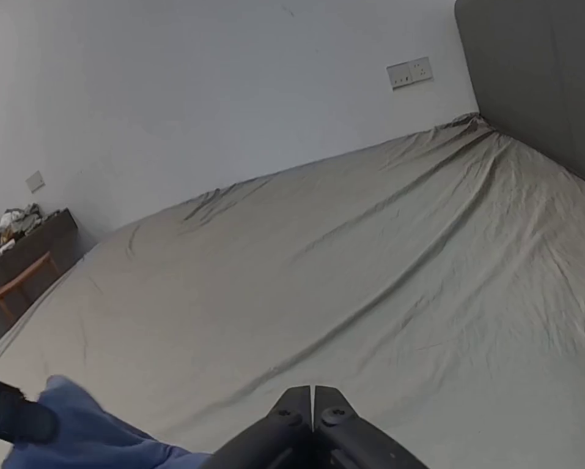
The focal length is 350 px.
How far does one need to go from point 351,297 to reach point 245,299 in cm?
23.2

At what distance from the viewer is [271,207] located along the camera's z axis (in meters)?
1.153

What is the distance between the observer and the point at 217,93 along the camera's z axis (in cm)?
143.0

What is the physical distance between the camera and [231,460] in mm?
67

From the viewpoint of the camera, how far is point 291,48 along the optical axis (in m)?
1.294

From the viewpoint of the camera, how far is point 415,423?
0.330 metres

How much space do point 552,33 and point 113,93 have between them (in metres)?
1.752

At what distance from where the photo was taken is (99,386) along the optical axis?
23.27 inches

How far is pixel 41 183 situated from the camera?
5.962 ft

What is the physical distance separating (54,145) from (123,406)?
70.18 inches

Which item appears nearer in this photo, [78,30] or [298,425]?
[298,425]

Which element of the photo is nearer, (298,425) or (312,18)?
(298,425)

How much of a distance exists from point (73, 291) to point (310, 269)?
1036mm

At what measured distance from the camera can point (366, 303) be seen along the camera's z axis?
54.9 centimetres

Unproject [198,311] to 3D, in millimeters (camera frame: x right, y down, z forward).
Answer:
(-206, 165, 728)

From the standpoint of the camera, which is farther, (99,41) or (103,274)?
(99,41)

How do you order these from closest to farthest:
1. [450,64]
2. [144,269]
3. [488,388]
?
[488,388] < [144,269] < [450,64]

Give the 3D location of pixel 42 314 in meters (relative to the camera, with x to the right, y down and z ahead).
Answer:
(-0.980, 0.303, 1.112)

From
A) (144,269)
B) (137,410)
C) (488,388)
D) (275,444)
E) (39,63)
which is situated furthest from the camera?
(39,63)

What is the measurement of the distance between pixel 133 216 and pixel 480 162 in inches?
66.74

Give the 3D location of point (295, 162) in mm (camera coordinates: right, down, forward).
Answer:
(12, -319, 1522)

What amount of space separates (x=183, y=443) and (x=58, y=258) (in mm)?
1797

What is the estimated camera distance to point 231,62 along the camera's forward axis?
135.7 centimetres
